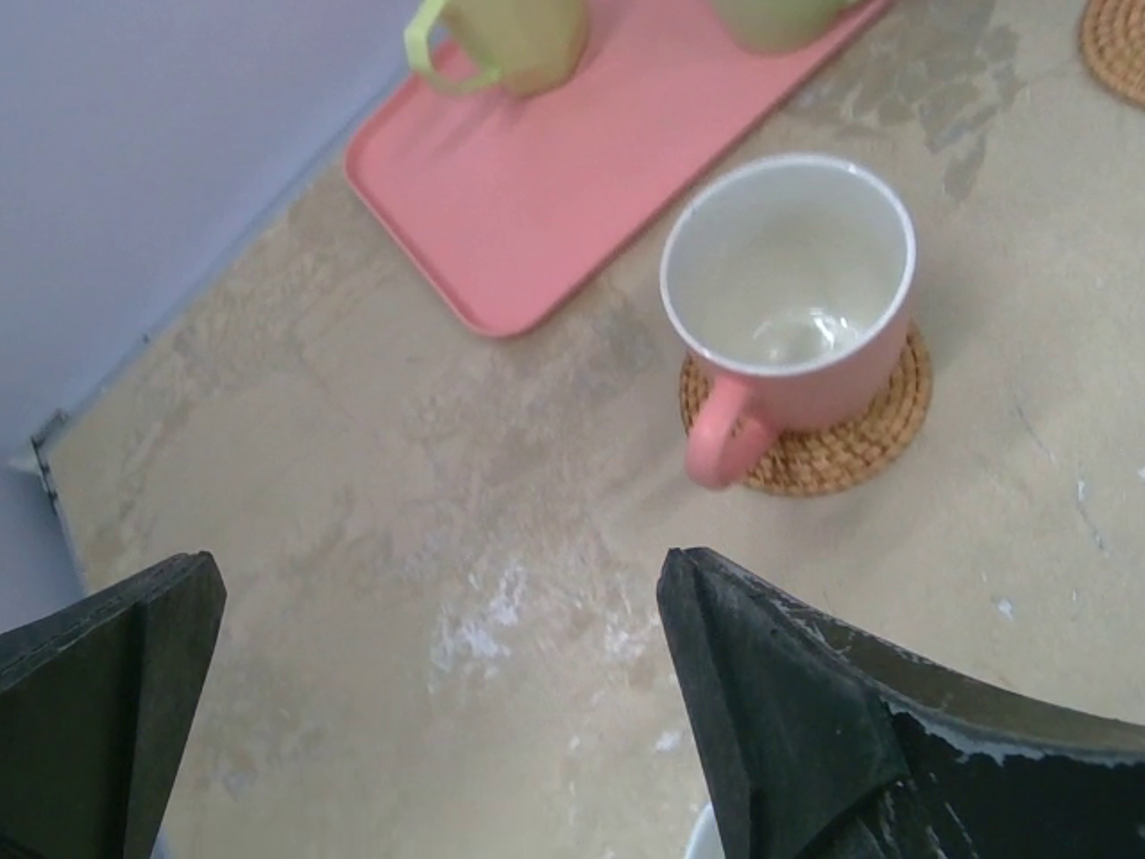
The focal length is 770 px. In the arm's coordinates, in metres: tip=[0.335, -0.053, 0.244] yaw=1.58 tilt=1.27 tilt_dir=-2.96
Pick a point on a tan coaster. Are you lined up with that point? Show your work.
Tan coaster: pixel (816, 464)
Going straight down, the gripper lands at: (706, 673)
Offset right in the image: about 0.059 m
Offset up in the image: about 0.084 m
Image right, in the arm's axes = (cos(yaw), sin(yaw)) = (cos(1.58), sin(1.58)) = (-0.009, 1.000)
Image up, in the arm's axes = (-sin(yaw), cos(yaw)) = (-1.000, -0.009)
Move = offset right * image right + offset up * image up = 0.059 * (-0.009, 1.000) + 0.084 * (-1.000, -0.009) = (-0.085, 0.058) m
Target = tip + move = (0.335, -0.053) + (-0.085, 0.058) = (0.250, 0.005) m
Distance to move = sqrt((-0.085)^2 + 0.058^2) = 0.103 m
Lined up (within 0.02 m)? 0.103 >= 0.02, so no
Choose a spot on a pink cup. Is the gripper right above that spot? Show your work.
Pink cup: pixel (791, 242)
Going straight down, the gripper lands at: (706, 673)
Offset right in the image: about 0.066 m
Offset up in the image: about 0.155 m
Image right, in the arm's axes = (cos(yaw), sin(yaw)) = (cos(1.58), sin(1.58)) = (-0.009, 1.000)
Image up, in the arm's axes = (-sin(yaw), cos(yaw)) = (-1.000, -0.009)
Move = offset right * image right + offset up * image up = 0.066 * (-0.009, 1.000) + 0.155 * (-1.000, -0.009) = (-0.156, 0.065) m
Target = tip + move = (0.335, -0.053) + (-0.156, 0.065) = (0.179, 0.012) m
Distance to move = sqrt((-0.156)^2 + 0.065^2) = 0.169 m
Lined up (within 0.02 m)? 0.169 >= 0.02, so no
